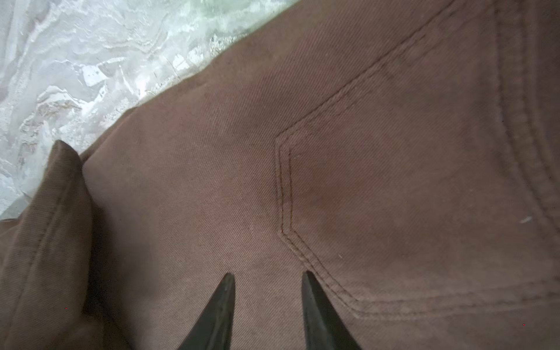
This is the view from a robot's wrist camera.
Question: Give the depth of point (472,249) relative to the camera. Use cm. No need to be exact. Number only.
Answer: 9

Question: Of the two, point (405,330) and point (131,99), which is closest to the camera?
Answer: point (405,330)

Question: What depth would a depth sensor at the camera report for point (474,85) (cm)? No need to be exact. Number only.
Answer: 9

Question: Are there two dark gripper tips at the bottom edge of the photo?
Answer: Yes, two dark tips poke up from the bottom edge.

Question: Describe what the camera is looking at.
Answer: A brown garment fills most of the view, with a pocket outlined in double stitching and a fold of similar fabric at the left. It lies on a pale, glossy surface with a marbled look, seen at the upper left. Two dark gripper tips reach in from the bottom.

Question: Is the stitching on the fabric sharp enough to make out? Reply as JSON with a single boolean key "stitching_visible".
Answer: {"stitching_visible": true}

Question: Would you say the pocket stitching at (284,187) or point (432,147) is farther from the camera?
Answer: pocket stitching at (284,187)

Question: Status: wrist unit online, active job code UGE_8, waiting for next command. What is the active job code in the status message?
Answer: The active job code is UGE_8.

